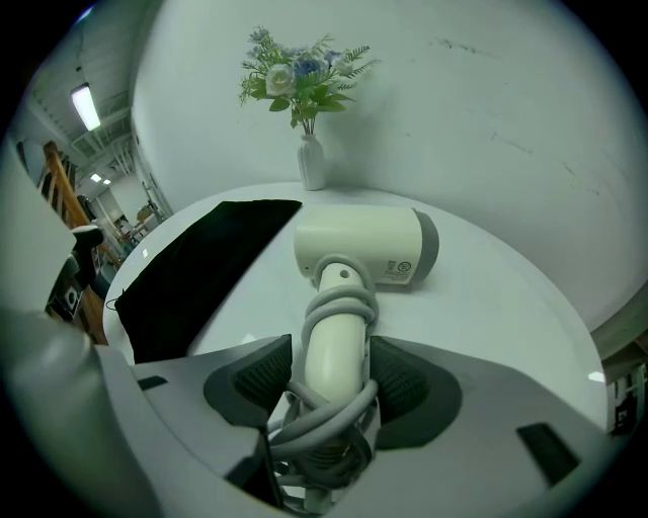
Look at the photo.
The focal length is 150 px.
**Question:** How do the point at x=326, y=383 and the point at x=436, y=144 compare, which is closer to the camera?
**Answer:** point at x=326, y=383

**Question:** Locate a handle with one point.
**Answer:** x=333, y=344

